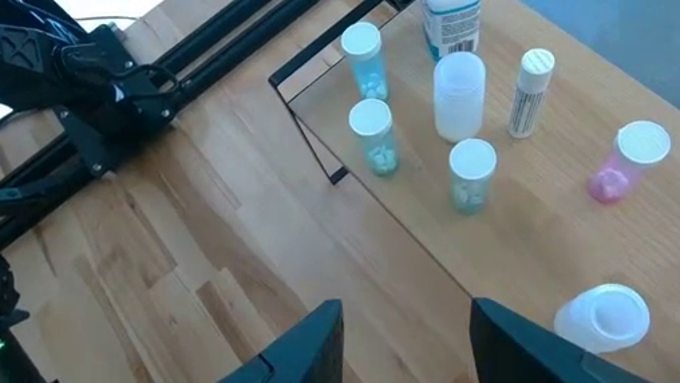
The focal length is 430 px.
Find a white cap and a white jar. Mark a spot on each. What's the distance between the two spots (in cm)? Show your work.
White cap: pixel (538, 59), depth ~ 24.8 cm
White jar: pixel (461, 68), depth ~ 26.8 cm
Gap in the image plane ~ 4.1 cm
Depth gap = 26.8 - 24.8 = 2.0 cm
Straight-line distance = sqrt(gap in the image plane**2 + depth gap**2) = sqrt(4.1**2 + 2.0**2) = 4.6 cm
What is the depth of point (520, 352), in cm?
7.8
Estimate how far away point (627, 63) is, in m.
1.393
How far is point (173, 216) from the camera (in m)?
0.518
